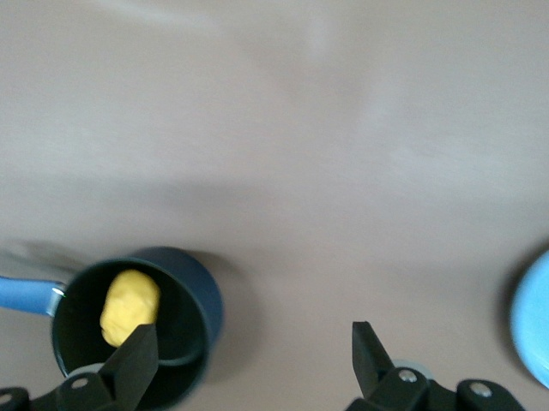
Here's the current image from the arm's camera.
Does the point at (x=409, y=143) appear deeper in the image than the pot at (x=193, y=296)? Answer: yep
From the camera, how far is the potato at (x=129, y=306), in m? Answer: Looks like 0.364 m.
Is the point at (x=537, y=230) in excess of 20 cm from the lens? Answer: yep
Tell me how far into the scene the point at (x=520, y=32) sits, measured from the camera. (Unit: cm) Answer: Close to 34.7 cm.
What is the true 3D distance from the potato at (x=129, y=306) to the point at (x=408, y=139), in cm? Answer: Approximately 36.0 cm.
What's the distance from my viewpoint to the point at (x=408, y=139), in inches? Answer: I'd say 14.5 in.
